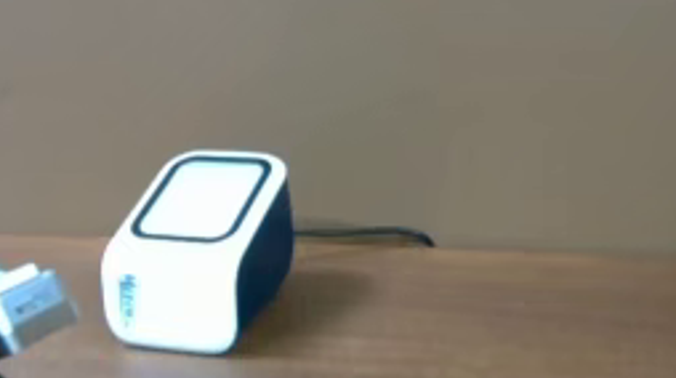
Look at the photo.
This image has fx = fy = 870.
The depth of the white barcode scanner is 50.0 cm.
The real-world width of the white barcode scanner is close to 11.2 cm.
